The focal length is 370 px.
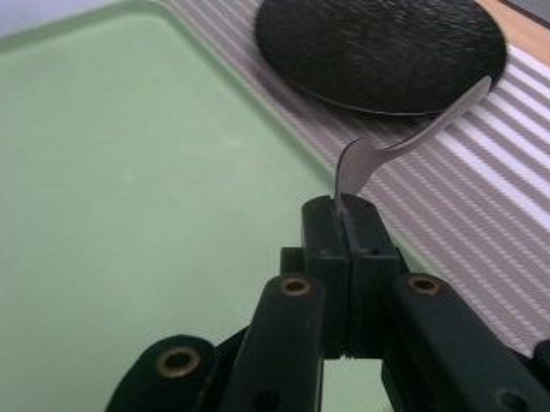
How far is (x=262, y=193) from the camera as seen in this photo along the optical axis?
23.7cm

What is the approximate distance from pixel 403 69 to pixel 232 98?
13.8 cm

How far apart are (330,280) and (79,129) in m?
0.249

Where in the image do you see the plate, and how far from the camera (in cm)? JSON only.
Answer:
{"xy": [380, 47], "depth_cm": 31.0}

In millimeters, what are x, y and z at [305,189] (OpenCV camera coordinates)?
(20, -10, 238)

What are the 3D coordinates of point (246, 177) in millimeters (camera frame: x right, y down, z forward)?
(-18, -18, 244)

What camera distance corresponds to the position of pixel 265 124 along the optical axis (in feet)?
0.876

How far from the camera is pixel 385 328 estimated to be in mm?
77

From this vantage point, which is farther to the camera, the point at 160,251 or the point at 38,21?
the point at 38,21

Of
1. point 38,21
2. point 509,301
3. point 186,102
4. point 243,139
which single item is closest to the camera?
point 509,301

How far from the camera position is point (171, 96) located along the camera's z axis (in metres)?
0.285

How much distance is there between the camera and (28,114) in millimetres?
276

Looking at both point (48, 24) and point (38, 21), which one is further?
point (38, 21)

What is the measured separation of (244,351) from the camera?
56 mm

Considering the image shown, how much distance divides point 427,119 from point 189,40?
0.204 metres

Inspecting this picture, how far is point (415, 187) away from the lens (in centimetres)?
24.1

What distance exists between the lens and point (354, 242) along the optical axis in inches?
3.30

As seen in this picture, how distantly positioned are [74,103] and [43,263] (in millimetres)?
127
